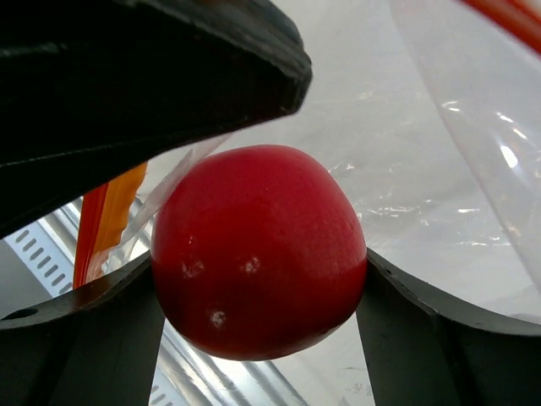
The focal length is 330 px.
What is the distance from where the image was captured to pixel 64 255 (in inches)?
12.55

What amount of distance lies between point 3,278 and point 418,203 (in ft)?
1.335

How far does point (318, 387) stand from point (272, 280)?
272 mm

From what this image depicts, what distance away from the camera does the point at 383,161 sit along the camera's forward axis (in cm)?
29.1

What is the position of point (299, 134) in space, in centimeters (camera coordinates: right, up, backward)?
(2.6, 6.4, -29.4)

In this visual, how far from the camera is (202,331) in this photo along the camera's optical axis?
0.099m

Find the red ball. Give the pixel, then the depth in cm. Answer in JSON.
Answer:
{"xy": [258, 249], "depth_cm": 9.5}

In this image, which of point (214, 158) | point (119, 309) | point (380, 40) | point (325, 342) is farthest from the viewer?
point (325, 342)

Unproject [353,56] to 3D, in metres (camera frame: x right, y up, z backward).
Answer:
(0.072, 0.129, -0.284)

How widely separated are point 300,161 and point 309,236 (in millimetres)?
28

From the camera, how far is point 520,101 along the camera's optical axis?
10.94 inches

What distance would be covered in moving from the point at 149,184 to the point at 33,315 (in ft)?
0.809

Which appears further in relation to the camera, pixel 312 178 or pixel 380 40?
pixel 380 40

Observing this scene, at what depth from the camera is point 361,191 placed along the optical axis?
0.295m

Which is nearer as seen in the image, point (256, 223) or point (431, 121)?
point (256, 223)

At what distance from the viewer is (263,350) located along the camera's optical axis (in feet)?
0.327

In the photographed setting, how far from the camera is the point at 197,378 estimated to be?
1.055 feet

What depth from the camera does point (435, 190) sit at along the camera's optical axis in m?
0.290
